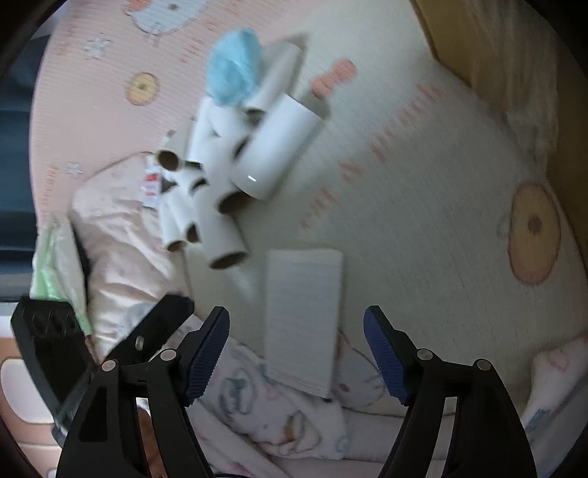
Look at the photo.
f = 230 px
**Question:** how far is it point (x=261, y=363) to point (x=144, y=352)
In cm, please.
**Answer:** 15.3 cm

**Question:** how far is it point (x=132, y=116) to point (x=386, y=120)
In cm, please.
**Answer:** 42.1 cm

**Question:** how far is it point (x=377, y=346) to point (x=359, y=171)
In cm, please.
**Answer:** 13.2 cm

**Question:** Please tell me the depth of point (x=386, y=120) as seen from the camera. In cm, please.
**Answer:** 14.9 cm

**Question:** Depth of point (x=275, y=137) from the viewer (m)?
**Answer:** 0.181 m

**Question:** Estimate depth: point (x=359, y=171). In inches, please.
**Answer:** 6.6 in

